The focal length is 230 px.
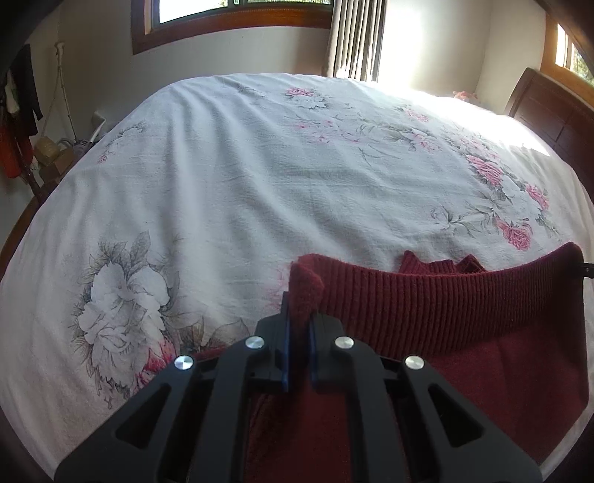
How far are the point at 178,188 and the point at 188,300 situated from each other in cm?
19.2

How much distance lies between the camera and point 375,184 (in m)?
0.351

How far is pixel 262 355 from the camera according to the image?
0.236 feet

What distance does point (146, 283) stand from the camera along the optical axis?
0.201 m

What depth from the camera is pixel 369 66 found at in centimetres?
104.9

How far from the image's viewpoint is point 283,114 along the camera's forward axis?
0.517 meters

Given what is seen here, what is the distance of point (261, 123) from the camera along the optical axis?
0.474m

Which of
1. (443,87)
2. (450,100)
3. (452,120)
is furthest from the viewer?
(443,87)

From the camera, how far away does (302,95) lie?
64.1 centimetres

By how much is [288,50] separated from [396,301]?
5.277 feet

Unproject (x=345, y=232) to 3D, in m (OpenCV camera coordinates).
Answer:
(0.057, -0.014, 0.276)

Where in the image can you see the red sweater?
[464,334]

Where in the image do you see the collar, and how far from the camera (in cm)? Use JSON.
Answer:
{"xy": [429, 268], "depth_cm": 24.0}

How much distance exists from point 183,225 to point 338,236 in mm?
193

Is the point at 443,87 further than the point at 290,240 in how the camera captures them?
Yes

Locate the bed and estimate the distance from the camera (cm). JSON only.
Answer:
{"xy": [260, 193], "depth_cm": 31.6}

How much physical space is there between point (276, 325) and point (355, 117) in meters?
0.601

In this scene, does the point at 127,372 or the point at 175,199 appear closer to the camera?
the point at 127,372

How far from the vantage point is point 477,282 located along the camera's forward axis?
15.4cm

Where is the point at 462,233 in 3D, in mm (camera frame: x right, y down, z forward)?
(249, -15, 282)
